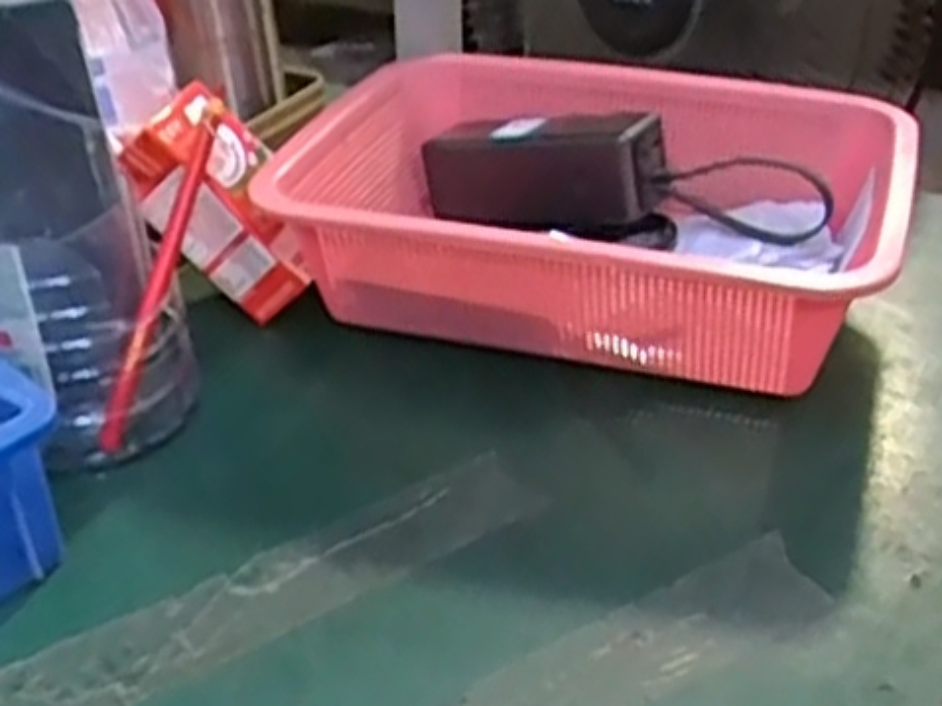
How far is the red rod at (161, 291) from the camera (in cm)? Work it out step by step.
Edges: (221, 98), (105, 453)
Actual size ≈ 16.1 cm
Apparent size = √((221 - 105)² + (453 - 98)²) = 373 px
Focal length ≈ 1210 px
Depth = focal length × actual size / apparent size = 1210 × 16.1 / 373 = 52.2 cm
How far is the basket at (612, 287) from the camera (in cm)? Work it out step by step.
Edges: (262, 169), (900, 275)
Actual size ≈ 33.7 cm
Apparent size = √((900 - 262)² + (275 - 169)²) = 647 px
Depth = focal length × actual size / apparent size = 1210 × 33.7 / 647 = 63.0 cm
